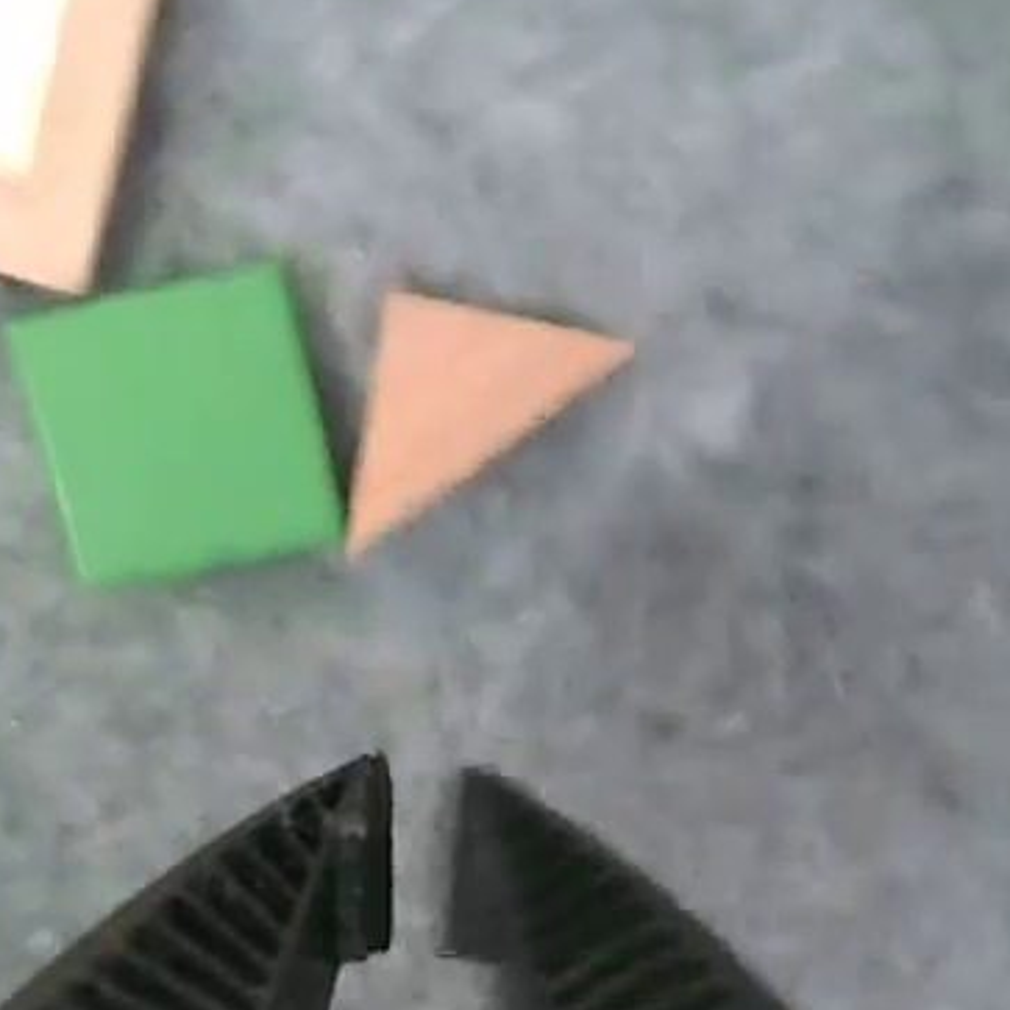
To swap the tan triangle and the green square, which way should someone at the camera slide the tan triangle, left or right?
left
Which direction, left or right, in the image should the tan triangle be carried to place it onto the green square?
left
